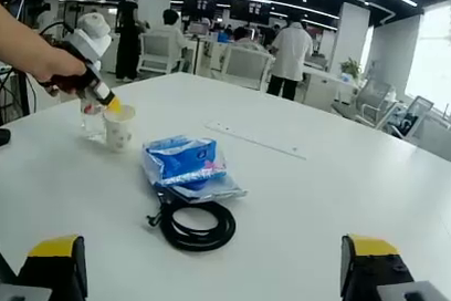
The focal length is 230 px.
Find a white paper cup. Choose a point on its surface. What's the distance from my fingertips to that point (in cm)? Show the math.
Where the fingertips would meet: at (231, 235), depth ~ 12.8 cm
White paper cup: at (118, 122), depth ~ 41.3 cm
Ahead = object depth - fingertip depth = 41.3 - 12.8 = 28.5 cm
Right of the fingertips ~ -18.8 cm
Down from the fingertips ~ -9.0 cm
Total distance = sqrt(ahead**2 + right**2 + down**2) = sqrt(28.5**2 + (-18.8)**2 + (-9.0)**2) = 35.3 cm
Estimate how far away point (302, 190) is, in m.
0.431
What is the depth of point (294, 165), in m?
0.513
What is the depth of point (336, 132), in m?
0.781
